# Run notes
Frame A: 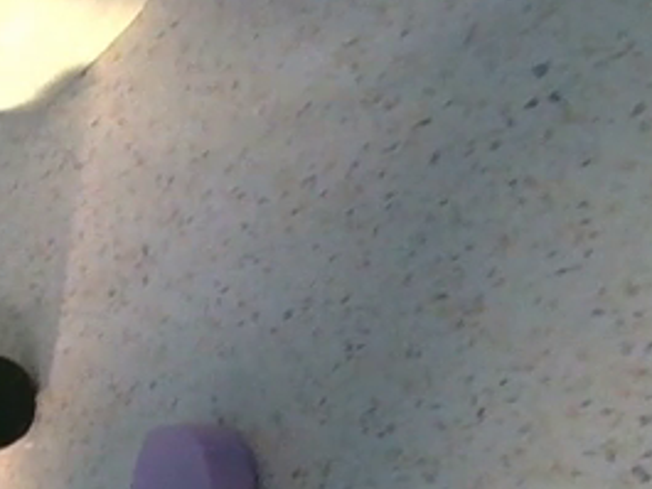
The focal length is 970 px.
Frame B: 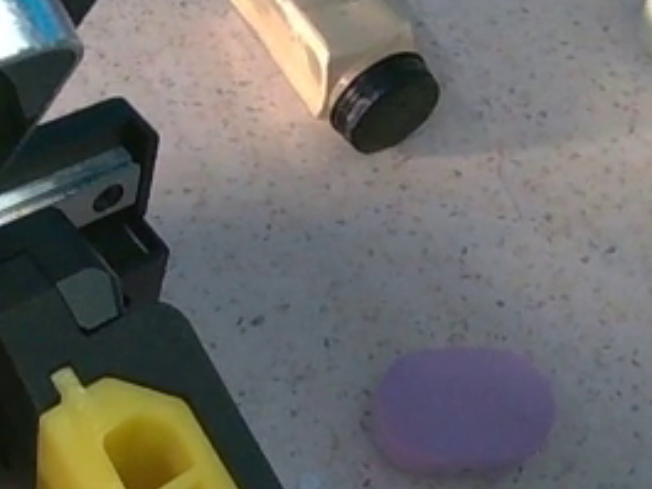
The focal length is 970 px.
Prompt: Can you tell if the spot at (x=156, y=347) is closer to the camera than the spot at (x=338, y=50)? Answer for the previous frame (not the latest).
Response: no

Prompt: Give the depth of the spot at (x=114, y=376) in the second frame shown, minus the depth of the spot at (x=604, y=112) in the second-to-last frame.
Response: -12.5 cm

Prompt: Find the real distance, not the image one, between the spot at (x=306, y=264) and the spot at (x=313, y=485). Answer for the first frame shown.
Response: 7.1 cm

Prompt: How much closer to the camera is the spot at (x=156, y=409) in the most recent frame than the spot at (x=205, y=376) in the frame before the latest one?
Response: 21.3 cm

